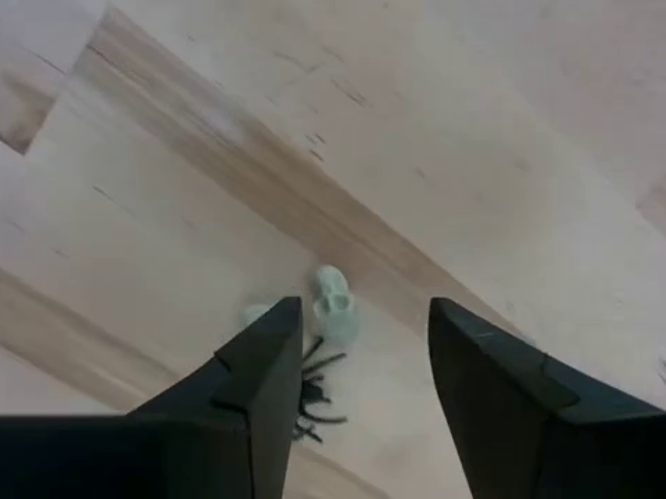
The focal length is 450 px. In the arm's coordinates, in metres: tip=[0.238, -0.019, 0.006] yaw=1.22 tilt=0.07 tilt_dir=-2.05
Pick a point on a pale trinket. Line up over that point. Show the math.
Pale trinket: pixel (333, 294)
Where the gripper would land: (375, 294)
Offset right in the picture ≈ -0.012 m
Offset up in the picture ≈ 0.000 m
Picture right, in the arm's axes = (cos(yaw), sin(yaw)) = (cos(1.22), sin(1.22)) = (0.344, 0.939)
Picture up, in the arm's axes = (-sin(yaw), cos(yaw)) = (-0.939, 0.344)
Move = offset right × picture right + offset up × picture up = -0.012 × (0.344, 0.939) + 0.000 × (-0.939, 0.344) = (-0.004, -0.011) m
New position = tip + move = (0.238, -0.019) + (-0.004, -0.011) = (0.234, -0.030) m
Distance to move = √((-0.004)² + (-0.011)²) = 0.012 m
Lined up to begin with (within 0.02 m)? 0.012 < 0.02, so yes
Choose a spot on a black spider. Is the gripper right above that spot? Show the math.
Black spider: pixel (315, 391)
Where the gripper would land: (375, 294)
Offset right in the picture ≈ -0.017 m
Offset up in the picture ≈ -0.031 m
Picture right, in the arm's axes = (cos(yaw), sin(yaw)) = (cos(1.22), sin(1.22)) = (0.344, 0.939)
Picture up, in the arm's axes = (-sin(yaw), cos(yaw)) = (-0.939, 0.344)
Move = offset right × picture right + offset up × picture up = -0.017 × (0.344, 0.939) + (-0.031) × (-0.939, 0.344) = (0.023, -0.027) m
New position = tip + move = (0.238, -0.019) + (0.023, -0.027) = (0.261, -0.046) m
Distance to move = √(0.023² + (-0.027)²) = 0.035 m
Lined up (within 0.02 m)? 0.035 ≥ 0.02, so no
